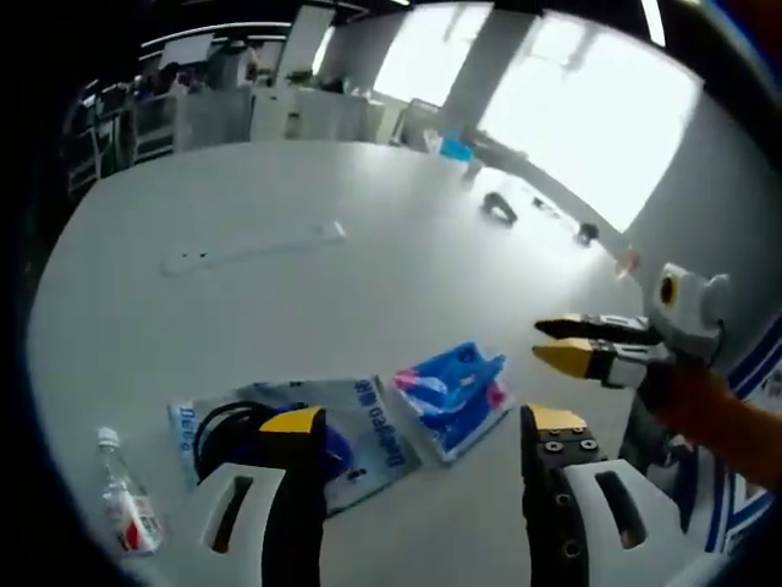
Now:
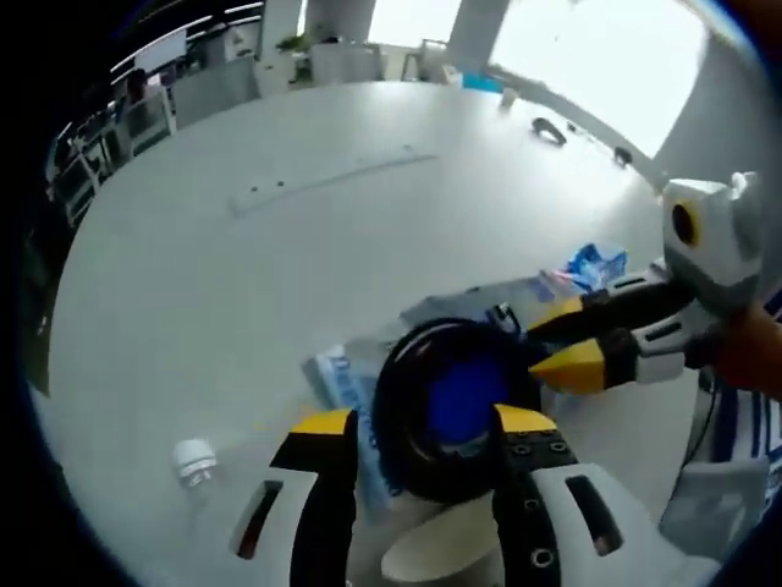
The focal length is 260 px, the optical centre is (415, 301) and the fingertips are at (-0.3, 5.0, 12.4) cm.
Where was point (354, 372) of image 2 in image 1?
[196, 421]
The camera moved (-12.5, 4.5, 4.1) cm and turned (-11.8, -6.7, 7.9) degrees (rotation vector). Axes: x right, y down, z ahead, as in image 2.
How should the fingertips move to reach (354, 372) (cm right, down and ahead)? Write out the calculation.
Match in image 1: (196, 421)
Lens distortion: too large to triangulate
Depth: about 14.7 cm
Right of the camera: about -3.6 cm
Down from the camera: about 4.2 cm
From the fingertips = (right, down, depth) - fingertips = (-3.6, 4.2, 14.7) - (-0.3, 5.0, 12.4) = (-3.3, -0.8, 2.3) cm
Is that point where the fingertips would close? no
